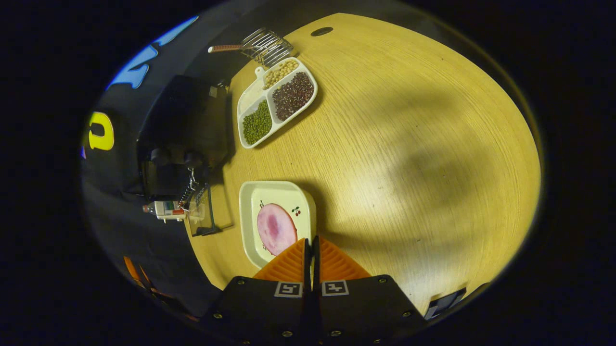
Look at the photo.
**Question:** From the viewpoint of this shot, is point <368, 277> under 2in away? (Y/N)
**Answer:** N

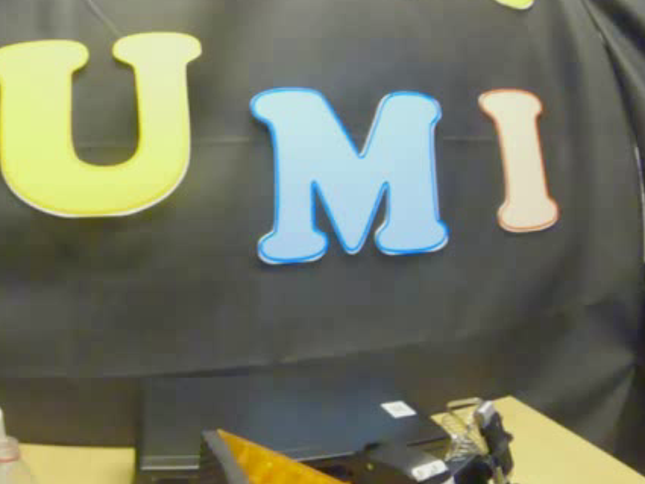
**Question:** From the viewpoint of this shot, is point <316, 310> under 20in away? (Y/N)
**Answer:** N

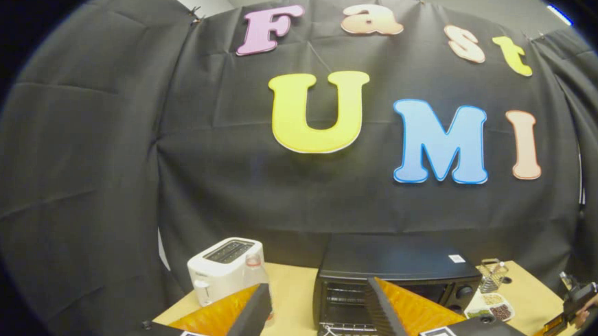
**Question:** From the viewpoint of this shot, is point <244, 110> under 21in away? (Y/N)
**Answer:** N

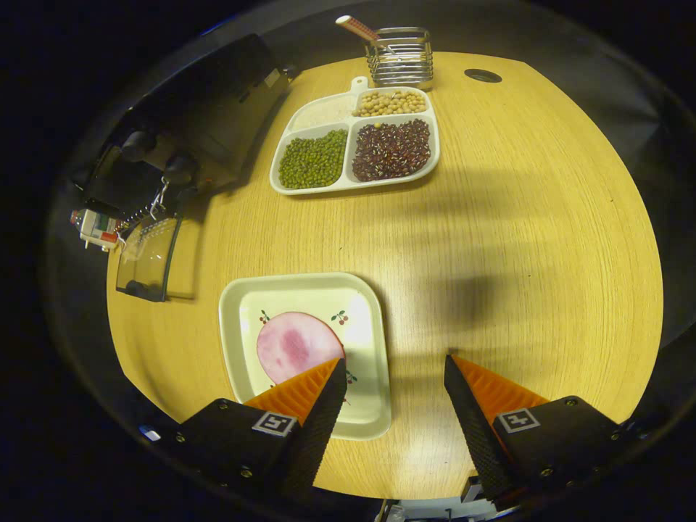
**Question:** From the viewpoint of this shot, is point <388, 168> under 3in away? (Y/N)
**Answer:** N

